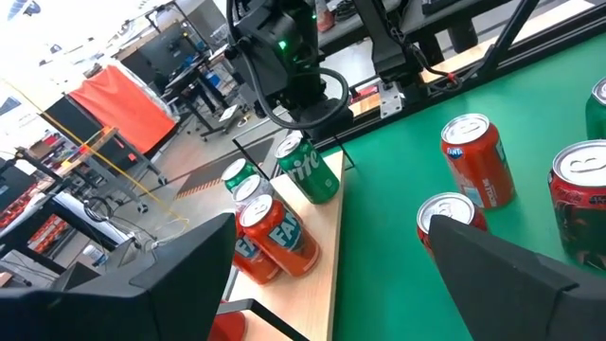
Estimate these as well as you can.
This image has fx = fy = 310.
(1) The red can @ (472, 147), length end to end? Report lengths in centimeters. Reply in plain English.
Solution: I'd put the red can @ (472, 147) at 12.6 cm.
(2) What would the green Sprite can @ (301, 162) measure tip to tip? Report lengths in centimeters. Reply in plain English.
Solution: It's about 12.8 cm long.
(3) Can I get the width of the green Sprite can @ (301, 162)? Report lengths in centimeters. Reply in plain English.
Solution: Something like 6.1 cm.
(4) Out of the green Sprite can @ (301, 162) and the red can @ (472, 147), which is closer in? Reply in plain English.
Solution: the red can
